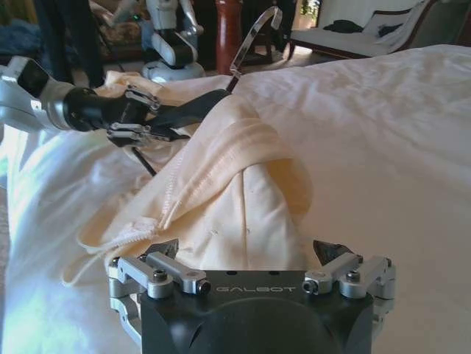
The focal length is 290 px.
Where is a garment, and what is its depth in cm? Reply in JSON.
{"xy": [57, 15], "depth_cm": 202.7}
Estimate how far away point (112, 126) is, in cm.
40.5
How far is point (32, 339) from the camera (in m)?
0.262
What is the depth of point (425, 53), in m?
1.258
